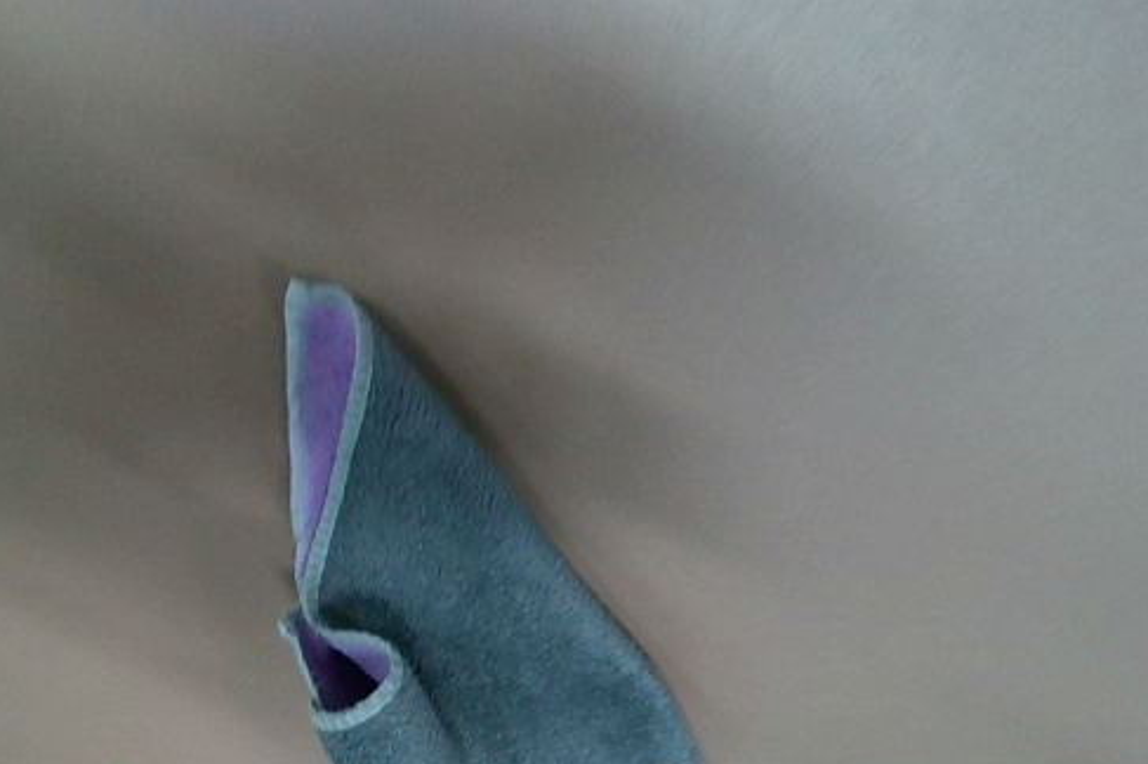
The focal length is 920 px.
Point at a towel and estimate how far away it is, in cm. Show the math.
Pixel: (496, 720)
Edges: (299, 665), (560, 554)
Size in the image = sqrt((560 - 299)^2 + (665 - 554)^2) = 284 px
Physical size ≈ 8.5 cm
Depth = focal length * physical size / size in the image = 920 * 8.5 / 284 = 27.5 cm
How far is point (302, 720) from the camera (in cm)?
32.0
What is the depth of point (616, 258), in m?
0.23
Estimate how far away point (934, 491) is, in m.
0.25
